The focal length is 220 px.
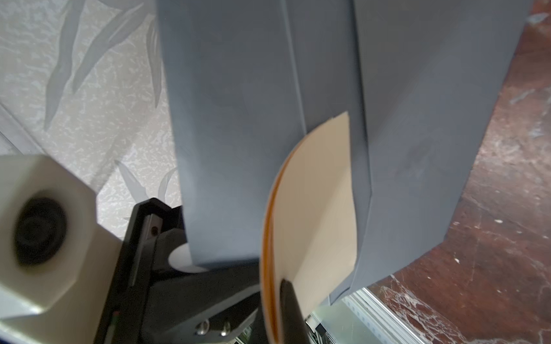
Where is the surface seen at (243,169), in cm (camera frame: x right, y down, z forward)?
(-1.1, -0.1, 7.3)

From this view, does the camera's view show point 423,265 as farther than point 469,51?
Yes

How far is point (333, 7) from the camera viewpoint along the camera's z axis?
0.210 feet

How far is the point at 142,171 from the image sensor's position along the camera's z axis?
56.0 centimetres

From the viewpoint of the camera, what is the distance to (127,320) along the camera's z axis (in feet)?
0.326

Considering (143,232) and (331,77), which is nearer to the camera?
(331,77)

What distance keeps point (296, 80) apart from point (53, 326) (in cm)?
11.5

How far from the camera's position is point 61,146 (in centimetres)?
44.4

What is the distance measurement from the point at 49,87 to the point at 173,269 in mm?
506

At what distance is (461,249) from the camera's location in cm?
17.8

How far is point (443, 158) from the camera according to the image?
118mm

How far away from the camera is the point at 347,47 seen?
0.071 meters

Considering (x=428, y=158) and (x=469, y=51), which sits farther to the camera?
(x=428, y=158)

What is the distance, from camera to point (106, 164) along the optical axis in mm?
506

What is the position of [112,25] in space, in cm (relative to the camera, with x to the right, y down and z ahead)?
(-31.1, -26.3, 41.2)

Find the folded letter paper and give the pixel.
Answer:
(320,205)

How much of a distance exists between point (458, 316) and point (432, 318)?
0.131 ft
